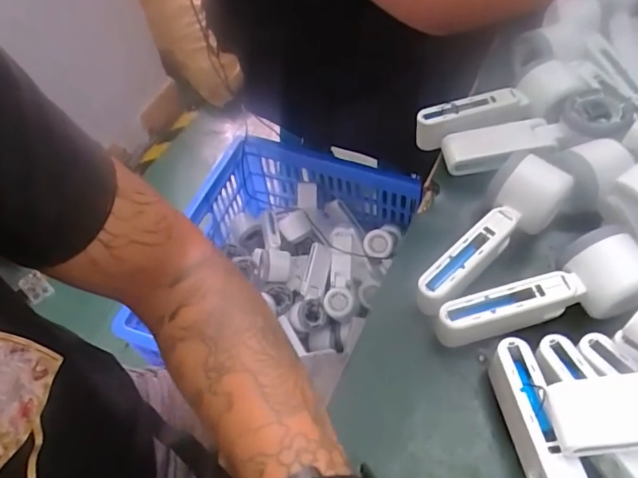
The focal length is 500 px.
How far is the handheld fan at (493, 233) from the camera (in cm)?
39.4
